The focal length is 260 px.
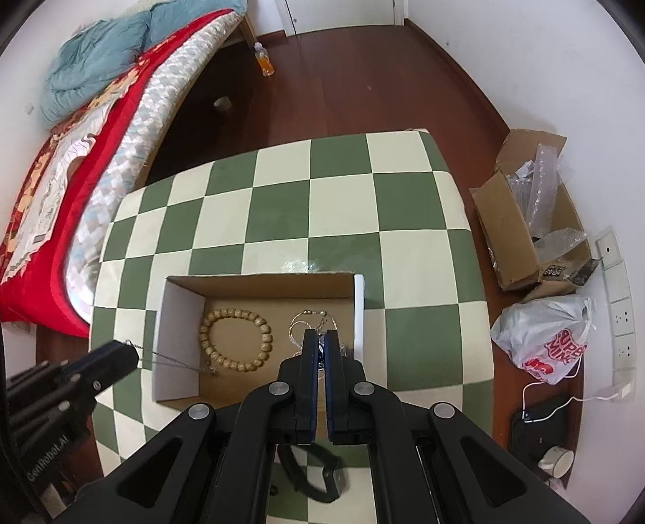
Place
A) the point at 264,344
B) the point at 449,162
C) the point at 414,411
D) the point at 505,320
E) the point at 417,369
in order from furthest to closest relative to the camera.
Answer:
the point at 449,162 > the point at 505,320 > the point at 264,344 > the point at 417,369 > the point at 414,411

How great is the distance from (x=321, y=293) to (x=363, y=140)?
219 millimetres

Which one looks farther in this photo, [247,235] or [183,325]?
[247,235]

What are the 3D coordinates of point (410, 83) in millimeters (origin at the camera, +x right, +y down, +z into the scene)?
(441, -906, 1017)

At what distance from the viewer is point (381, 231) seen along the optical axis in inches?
10.69

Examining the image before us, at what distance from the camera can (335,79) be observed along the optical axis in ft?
3.613

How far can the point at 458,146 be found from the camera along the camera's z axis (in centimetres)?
83.9

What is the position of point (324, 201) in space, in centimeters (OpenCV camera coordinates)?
(0.3, -7.1, 29.6)

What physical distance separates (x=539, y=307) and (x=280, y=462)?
0.662 meters

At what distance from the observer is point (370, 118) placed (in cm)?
94.9

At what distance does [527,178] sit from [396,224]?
0.649 meters

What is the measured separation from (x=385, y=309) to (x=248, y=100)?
1.365 metres

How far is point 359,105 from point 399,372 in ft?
3.658

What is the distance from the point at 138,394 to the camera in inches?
9.82

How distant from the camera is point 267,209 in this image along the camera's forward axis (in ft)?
1.003

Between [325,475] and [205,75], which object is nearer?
[325,475]

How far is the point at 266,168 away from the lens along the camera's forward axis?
0.331 meters

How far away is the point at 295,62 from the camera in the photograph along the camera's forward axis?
124.5cm

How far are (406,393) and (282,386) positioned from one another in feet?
0.607

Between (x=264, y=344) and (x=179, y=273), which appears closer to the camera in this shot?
(x=264, y=344)

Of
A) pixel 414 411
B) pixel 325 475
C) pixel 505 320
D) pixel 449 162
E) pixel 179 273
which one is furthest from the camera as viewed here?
pixel 449 162

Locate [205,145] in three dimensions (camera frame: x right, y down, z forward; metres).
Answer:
(-0.564, -0.569, 1.065)

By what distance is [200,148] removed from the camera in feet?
3.494
